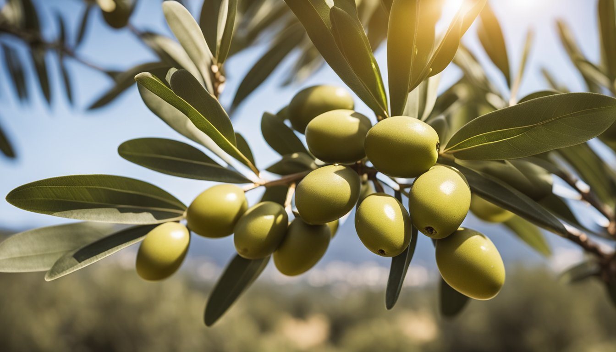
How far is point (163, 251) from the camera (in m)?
0.166
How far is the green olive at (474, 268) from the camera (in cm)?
13.6
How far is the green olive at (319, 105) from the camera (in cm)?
17.4
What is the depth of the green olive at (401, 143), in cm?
13.2
